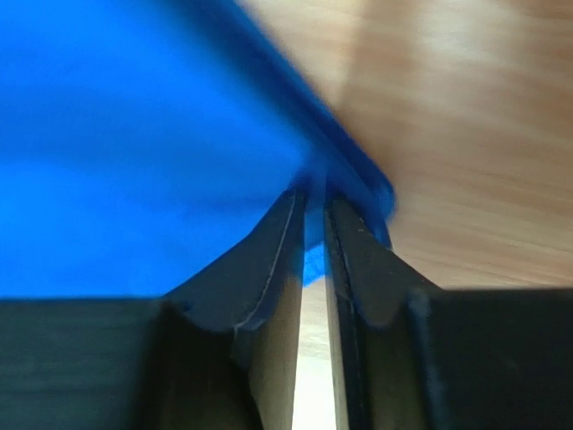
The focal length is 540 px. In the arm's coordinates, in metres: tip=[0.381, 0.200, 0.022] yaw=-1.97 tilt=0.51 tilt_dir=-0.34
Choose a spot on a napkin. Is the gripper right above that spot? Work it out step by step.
Napkin: at (15, 95)
Going straight down, the gripper lands at: (315, 198)
Offset right in the picture ~ -0.081 m
Offset up in the picture ~ 0.030 m
Picture right, in the arm's axes = (cos(yaw), sin(yaw)) = (cos(-1.97), sin(-1.97)) = (-0.389, -0.921)
Picture up, in the arm's axes = (-sin(yaw), cos(yaw)) = (0.921, -0.389)
Move = offset right * picture right + offset up * picture up = -0.081 * (-0.389, -0.921) + 0.030 * (0.921, -0.389) = (0.059, 0.063) m
New position = tip + move = (0.381, 0.200) + (0.059, 0.063) = (0.440, 0.263) m
Distance to move = sqrt(0.059**2 + 0.063**2) = 0.086 m
Lined up (within 0.02 m)? 0.086 >= 0.02, so no
